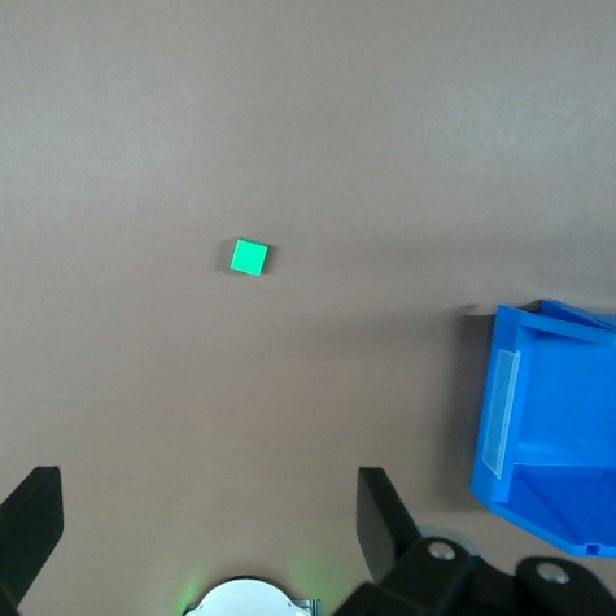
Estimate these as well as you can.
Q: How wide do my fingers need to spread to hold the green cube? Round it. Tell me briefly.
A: Approximately 4cm.
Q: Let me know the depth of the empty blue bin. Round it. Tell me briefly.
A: The camera is 63cm from the empty blue bin.
